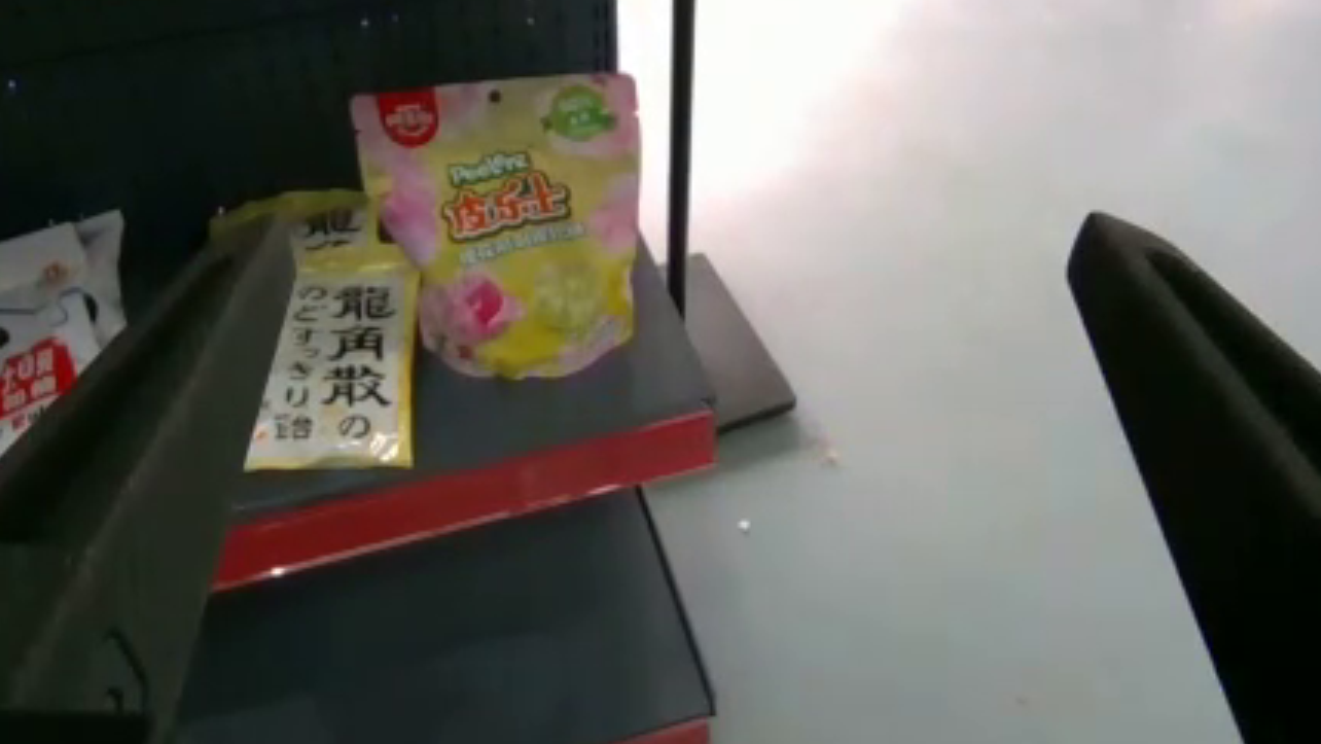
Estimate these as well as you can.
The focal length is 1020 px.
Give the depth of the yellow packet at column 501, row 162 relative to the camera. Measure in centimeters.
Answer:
~62 centimeters.
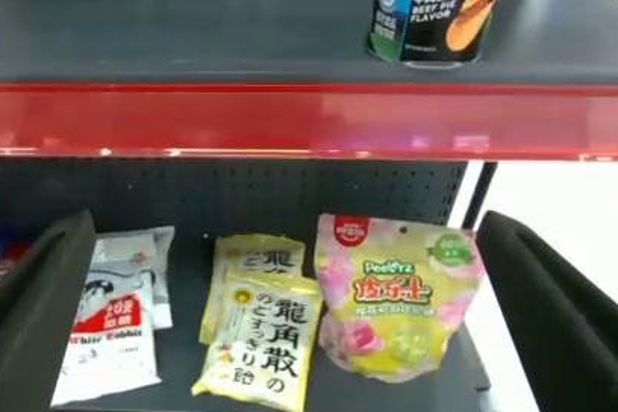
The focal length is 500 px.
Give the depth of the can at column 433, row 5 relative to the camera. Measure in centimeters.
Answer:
~25 centimeters.
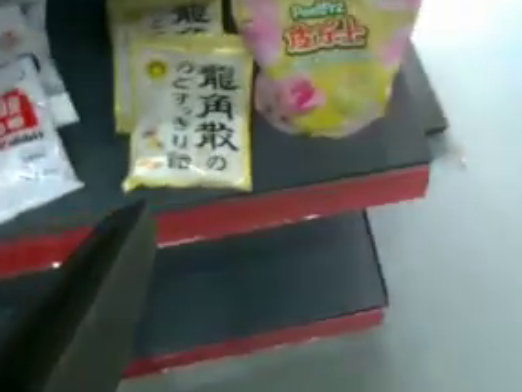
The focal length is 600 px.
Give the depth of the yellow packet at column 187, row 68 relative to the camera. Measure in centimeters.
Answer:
~67 centimeters.
